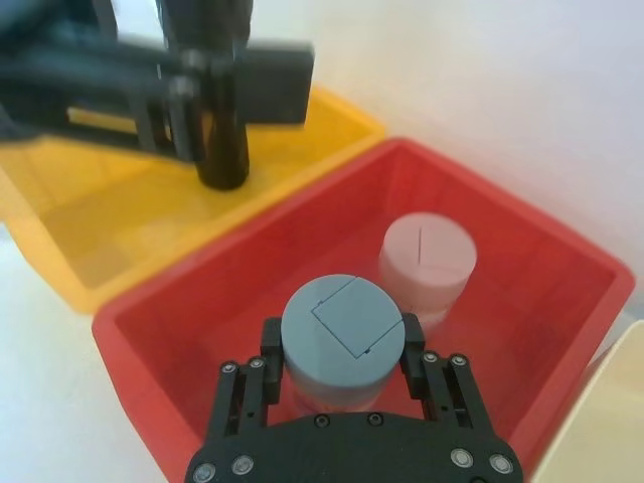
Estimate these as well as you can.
the depth at the blue-capped jar located at 341,335?
a. 15.0 cm
b. 7.4 cm
c. 3.7 cm
=> a
checking depth order, the red bin located at 162,343 or the spot at 374,316 nearer the camera?
a. the spot at 374,316
b. the red bin located at 162,343
=> a
how far away is the spot at 463,77 from the camera in this shot
a. 28.1 cm
b. 53.4 cm
=> a
Estimate the distance from the camera to the spot at 217,136.
a. 64.3 cm
b. 43.6 cm
c. 29.5 cm
=> c
What distance is the spot at 271,311 from the camera at?
a. 25.9 cm
b. 5.8 cm
c. 12.3 cm
d. 2.7 cm
=> a
How far is the spot at 638,374 located from the blue-capped jar located at 341,335?
a. 19.4 cm
b. 40.7 cm
=> a
